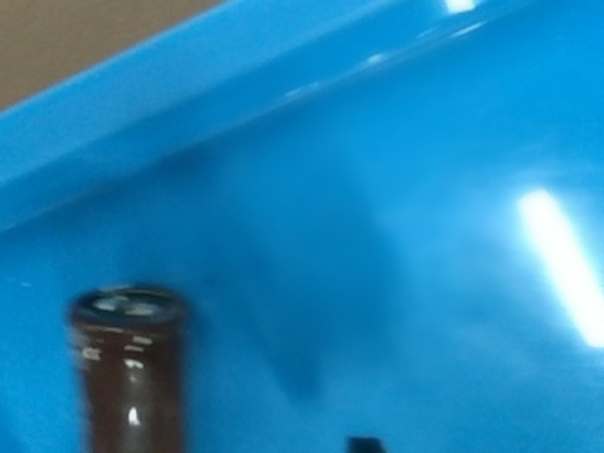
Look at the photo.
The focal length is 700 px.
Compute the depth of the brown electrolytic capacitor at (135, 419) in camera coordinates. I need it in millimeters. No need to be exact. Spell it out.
One hundred fifty-six millimetres.
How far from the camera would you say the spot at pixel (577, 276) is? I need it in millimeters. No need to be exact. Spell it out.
One hundred seventy millimetres.
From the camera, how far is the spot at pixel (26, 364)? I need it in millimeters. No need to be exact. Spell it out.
One hundred eighty-one millimetres.
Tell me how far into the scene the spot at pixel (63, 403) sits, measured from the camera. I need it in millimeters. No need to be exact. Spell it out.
One hundred eighty-four millimetres.
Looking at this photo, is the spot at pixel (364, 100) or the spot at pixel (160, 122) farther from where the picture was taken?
The spot at pixel (364, 100).
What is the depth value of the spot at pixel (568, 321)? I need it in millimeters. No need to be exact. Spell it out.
One hundred seventy-two millimetres.
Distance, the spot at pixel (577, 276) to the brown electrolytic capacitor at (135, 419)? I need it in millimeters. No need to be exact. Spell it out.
One hundred seven millimetres.
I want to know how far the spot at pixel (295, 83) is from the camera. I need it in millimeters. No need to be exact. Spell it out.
One hundred fifty-four millimetres.
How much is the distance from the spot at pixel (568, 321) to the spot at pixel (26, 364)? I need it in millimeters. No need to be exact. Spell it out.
One hundred thirty-eight millimetres.
